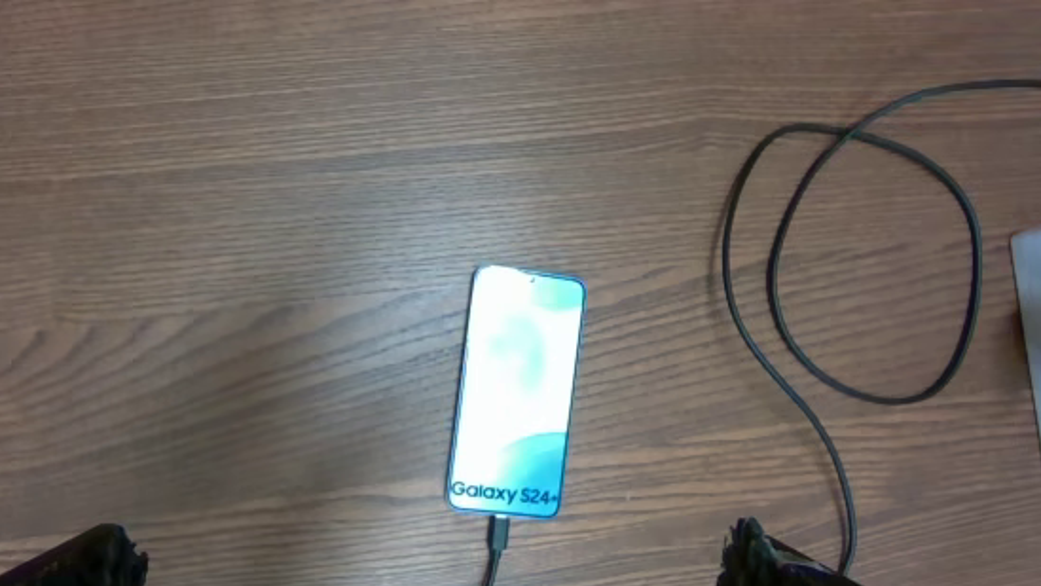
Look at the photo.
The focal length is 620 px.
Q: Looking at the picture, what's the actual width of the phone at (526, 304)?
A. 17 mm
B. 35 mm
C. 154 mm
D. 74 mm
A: D.
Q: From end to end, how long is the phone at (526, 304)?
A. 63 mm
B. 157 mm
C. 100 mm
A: B.
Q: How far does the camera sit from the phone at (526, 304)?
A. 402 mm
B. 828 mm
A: A.
